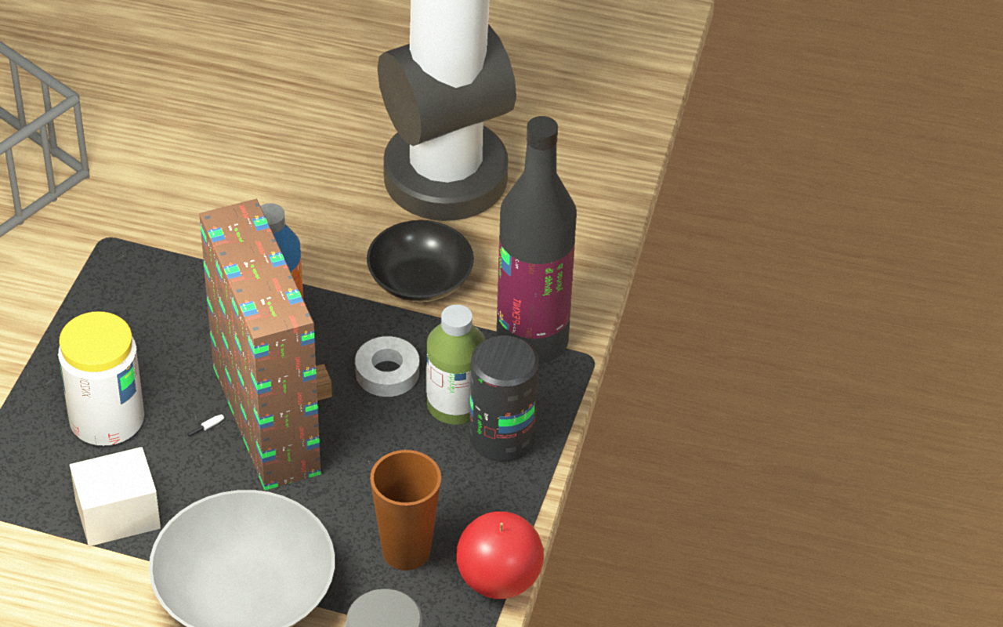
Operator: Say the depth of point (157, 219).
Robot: The depth is 9.1 feet.
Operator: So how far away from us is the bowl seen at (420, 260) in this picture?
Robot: Depth: 8.9 feet.
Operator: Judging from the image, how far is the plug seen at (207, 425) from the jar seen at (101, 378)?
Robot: Close to 0.5 feet.
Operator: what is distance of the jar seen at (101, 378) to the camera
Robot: Roughly 8.1 feet.
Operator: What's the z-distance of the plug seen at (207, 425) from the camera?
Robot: Depth: 8.4 feet.
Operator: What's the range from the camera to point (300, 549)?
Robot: I'd estimate 8.0 feet.
